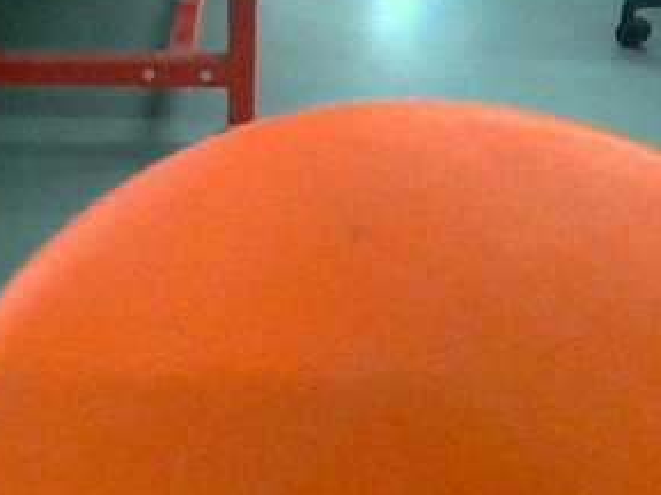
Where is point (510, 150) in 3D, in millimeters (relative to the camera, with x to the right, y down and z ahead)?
(18, -10, 97)

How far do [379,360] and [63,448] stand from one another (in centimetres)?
2.7

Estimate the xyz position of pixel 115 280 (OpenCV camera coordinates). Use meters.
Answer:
(-0.020, 0.003, 0.085)

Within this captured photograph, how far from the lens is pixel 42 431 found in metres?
0.077

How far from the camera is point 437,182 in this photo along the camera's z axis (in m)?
0.093

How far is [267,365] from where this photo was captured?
0.079 metres

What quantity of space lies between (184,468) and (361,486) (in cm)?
1.4

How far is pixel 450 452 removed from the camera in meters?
0.075

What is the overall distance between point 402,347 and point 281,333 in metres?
0.010

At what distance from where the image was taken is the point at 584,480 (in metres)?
0.076

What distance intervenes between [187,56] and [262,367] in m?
1.259

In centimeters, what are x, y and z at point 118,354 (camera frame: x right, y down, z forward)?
(-1.9, 0.9, 8.0)

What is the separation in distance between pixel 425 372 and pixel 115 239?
32 millimetres

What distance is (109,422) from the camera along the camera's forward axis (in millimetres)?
77

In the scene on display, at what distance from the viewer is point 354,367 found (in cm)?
7.8

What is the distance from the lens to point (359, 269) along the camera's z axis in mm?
85

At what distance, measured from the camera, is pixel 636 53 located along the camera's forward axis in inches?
70.86

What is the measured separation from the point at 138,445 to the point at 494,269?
3.5cm
